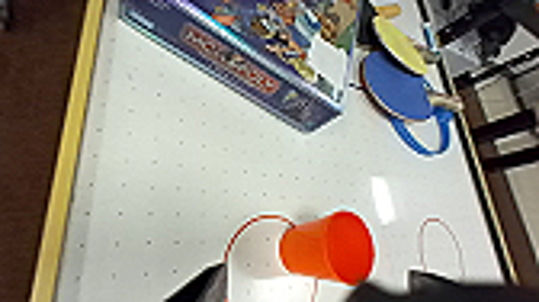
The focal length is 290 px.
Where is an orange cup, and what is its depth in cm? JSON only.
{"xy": [325, 245], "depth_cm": 27.1}
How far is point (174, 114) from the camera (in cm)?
32.6
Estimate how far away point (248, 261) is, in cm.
31.8
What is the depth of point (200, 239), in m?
0.298
